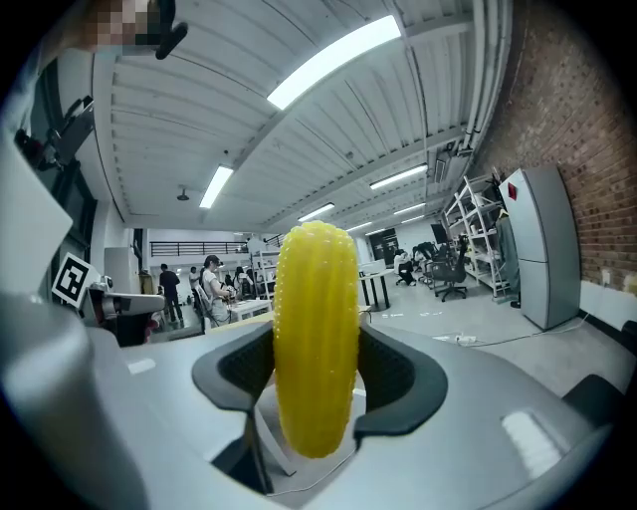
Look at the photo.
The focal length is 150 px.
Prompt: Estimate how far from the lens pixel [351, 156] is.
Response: 7.8 feet

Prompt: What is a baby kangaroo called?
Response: A joey

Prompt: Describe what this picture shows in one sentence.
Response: A gripper with dark jaws holds up a yellow corn cob in a large, bright room where people, desks, shelves and a refrigerator can be seen in the background.

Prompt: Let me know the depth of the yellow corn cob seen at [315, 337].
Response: 0.2 feet

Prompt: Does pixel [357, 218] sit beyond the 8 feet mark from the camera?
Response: Yes

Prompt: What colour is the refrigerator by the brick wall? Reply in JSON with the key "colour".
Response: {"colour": "grey"}

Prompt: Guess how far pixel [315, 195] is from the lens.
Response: 11.2 feet

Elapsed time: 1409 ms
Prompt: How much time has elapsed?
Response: 1409 ms

